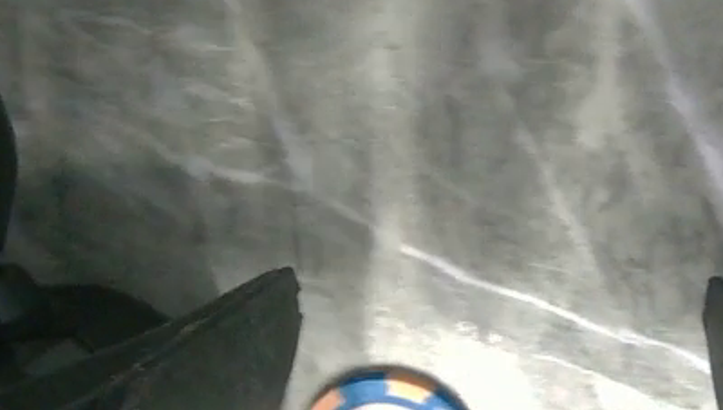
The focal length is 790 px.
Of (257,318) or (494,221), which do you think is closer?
(257,318)

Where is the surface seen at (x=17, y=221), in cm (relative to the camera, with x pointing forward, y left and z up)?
(18.0, 7.0, -0.3)

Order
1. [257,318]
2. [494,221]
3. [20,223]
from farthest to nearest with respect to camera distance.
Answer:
[20,223], [494,221], [257,318]

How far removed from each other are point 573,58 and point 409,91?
0.031m

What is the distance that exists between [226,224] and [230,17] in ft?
0.135

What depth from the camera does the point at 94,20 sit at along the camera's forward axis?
6.40 inches

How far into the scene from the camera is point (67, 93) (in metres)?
0.169

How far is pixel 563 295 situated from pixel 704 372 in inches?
1.28

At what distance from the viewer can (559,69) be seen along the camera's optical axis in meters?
0.139

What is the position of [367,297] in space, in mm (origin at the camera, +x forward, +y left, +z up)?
(163, -2, -19)

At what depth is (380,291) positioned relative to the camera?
0.530 feet

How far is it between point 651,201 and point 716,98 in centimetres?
2.3

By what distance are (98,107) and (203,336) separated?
2.85 inches

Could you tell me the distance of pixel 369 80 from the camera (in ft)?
0.491

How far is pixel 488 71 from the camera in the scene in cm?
14.3

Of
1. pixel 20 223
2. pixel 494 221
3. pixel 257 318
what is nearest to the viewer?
pixel 257 318

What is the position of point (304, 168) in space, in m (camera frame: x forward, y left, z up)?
(0.159, 0.010, 0.007)

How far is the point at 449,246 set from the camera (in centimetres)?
15.4

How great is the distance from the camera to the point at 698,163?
0.136m

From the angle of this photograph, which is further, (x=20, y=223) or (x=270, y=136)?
(x=20, y=223)

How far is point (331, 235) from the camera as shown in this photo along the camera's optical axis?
0.529 feet

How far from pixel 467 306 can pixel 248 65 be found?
6.3 cm

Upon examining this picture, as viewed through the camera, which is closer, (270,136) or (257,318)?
(257,318)
